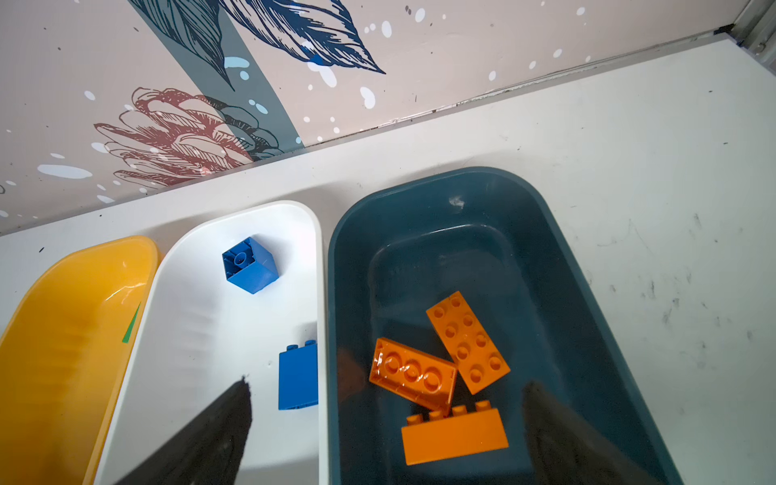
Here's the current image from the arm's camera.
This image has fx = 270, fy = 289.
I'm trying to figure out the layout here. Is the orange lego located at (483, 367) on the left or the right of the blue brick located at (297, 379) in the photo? right
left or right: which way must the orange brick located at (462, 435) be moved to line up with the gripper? left
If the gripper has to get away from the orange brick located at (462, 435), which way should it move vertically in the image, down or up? up
